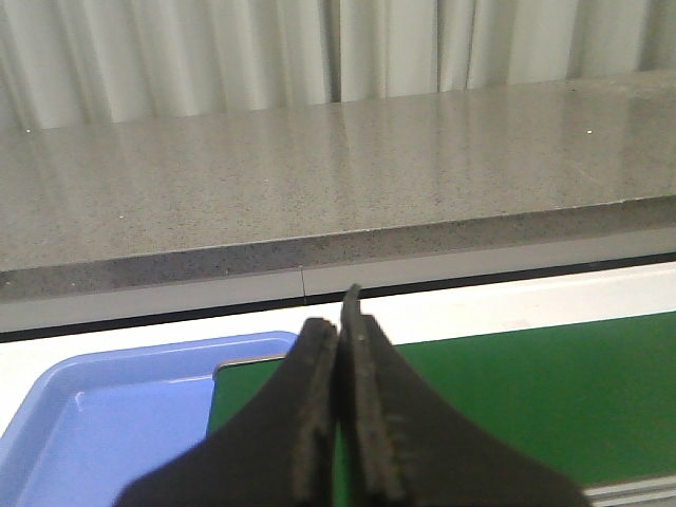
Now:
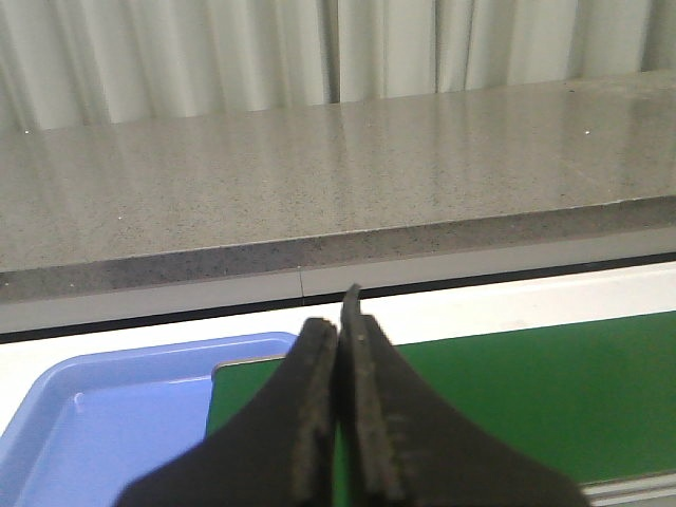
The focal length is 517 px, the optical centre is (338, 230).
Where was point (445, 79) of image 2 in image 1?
[446, 78]
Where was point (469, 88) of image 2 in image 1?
[471, 87]
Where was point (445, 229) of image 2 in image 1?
[447, 229]
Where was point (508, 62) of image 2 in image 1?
[510, 62]
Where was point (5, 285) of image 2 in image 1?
[6, 284]
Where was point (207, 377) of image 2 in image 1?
[208, 377]
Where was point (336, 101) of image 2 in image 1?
[337, 101]
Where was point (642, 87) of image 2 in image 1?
[644, 86]
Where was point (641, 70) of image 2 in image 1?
[642, 69]
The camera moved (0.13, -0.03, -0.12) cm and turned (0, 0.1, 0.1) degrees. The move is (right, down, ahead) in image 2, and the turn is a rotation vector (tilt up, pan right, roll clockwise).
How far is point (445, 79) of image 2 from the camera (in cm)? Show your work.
Match in image 1: (446, 78)
Lens distortion: small
Corrected for the turn = (446, 78) rotated by (0, -0.1, -0.1) degrees = (445, 78)
Shift in y = 78 - 79 = -1 px, too small to triangulate
Estimated depth ≈ 119.0 cm
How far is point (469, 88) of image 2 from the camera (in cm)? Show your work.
Match in image 1: (471, 87)
Lens distortion: small
Corrected for the turn = (471, 87) rotated by (0, -0.1, -0.1) degrees = (470, 87)
Shift in x = 470 - 469 = 1 px, too small to triangulate
Estimated depth ≈ 120.0 cm
